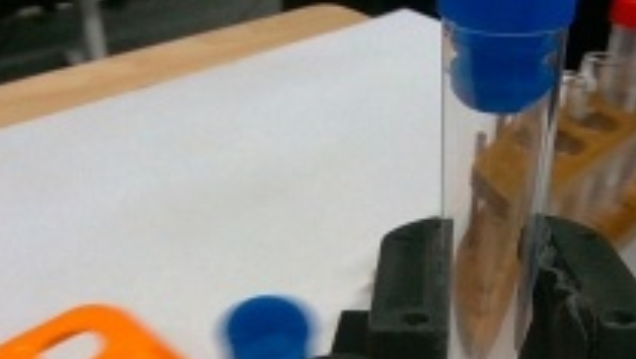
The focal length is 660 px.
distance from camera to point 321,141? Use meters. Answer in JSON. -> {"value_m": 0.420}
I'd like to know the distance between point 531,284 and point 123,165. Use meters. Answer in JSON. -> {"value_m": 0.339}
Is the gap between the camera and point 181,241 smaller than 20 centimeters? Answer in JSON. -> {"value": false}
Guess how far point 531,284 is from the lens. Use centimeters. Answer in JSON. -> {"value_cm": 8.0}
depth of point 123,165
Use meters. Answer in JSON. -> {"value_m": 0.391}
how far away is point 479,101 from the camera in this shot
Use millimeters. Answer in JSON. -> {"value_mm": 66}
